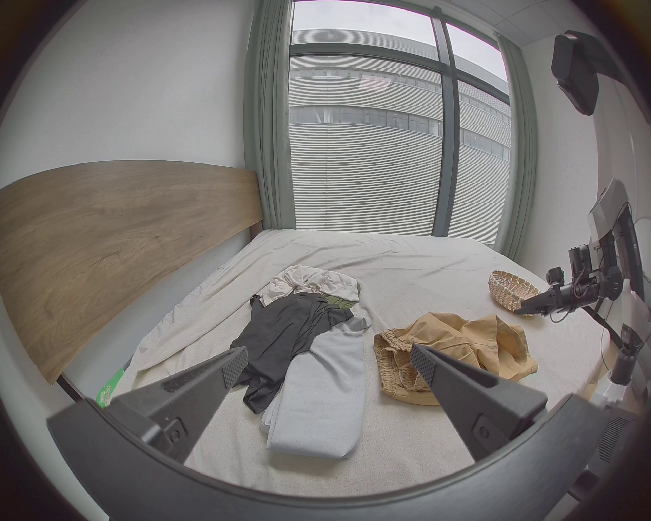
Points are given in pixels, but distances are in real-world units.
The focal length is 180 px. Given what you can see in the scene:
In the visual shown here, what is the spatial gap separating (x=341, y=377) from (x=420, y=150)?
1.704 metres

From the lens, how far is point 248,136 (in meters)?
1.103

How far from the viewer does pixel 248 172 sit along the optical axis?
1.089 metres

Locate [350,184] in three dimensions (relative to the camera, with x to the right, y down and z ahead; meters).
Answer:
(0.206, -0.634, 1.381)

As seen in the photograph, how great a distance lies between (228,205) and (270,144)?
2.004 ft

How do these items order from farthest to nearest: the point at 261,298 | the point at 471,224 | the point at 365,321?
the point at 471,224
the point at 261,298
the point at 365,321

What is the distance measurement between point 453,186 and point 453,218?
0.295 meters

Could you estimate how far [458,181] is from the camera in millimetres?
1245

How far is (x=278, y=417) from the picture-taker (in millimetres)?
213

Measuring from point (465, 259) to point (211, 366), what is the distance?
1247 millimetres

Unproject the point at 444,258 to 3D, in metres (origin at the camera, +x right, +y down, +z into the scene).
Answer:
(0.704, -0.013, 0.919)

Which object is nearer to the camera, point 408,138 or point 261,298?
point 261,298

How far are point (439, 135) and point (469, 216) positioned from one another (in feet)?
2.607

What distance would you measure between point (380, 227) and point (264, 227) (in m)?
1.000

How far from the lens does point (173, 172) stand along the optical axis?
47.1cm

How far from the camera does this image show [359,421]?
23.0 cm

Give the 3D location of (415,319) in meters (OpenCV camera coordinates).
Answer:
(0.278, 0.179, 0.490)

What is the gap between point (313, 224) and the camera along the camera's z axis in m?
1.496

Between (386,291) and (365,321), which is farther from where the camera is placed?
(386,291)

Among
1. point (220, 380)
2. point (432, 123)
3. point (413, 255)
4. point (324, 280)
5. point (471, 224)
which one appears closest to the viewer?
point (220, 380)

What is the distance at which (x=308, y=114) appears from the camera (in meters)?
1.171

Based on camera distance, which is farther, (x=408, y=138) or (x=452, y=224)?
(x=452, y=224)

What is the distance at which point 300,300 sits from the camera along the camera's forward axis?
500 millimetres
